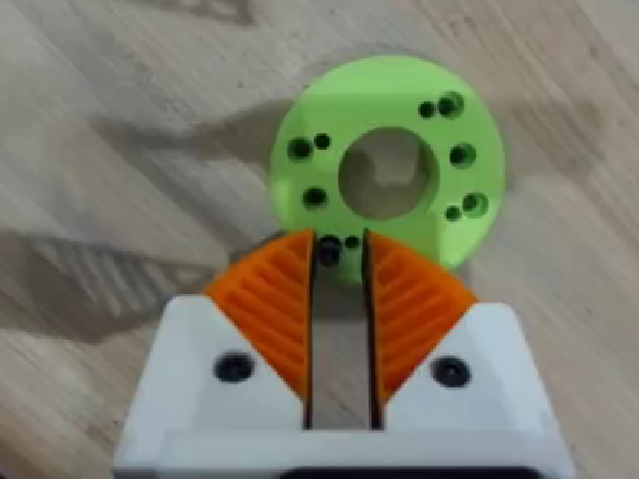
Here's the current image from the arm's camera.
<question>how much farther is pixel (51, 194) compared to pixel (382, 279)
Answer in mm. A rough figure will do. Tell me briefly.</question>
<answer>49 millimetres farther.</answer>
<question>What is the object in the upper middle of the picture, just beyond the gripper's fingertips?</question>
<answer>It is a flat, round green disc with a large hole in the middle and several smaller holes around it.</answer>
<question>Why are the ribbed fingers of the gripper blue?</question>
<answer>They aren't blue; they're orange.</answer>
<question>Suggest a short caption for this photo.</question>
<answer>Robot gripper reaching for a ring-shaped part</answer>
